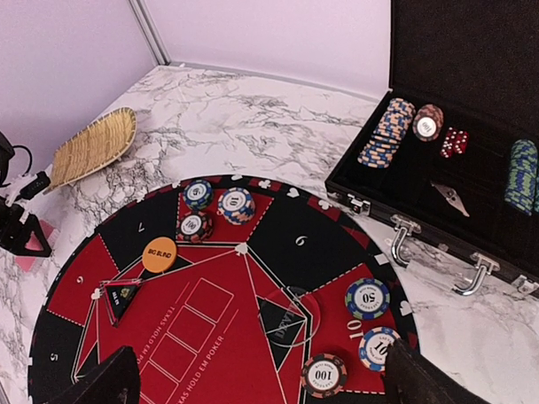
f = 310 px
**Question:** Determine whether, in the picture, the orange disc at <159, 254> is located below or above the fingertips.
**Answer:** above

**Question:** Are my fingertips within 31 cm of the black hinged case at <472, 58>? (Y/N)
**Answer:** N

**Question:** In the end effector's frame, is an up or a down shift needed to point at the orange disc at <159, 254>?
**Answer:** down

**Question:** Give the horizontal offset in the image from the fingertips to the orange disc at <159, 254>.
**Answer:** left: 124 mm

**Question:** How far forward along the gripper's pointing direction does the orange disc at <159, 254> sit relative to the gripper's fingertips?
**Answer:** 241 mm

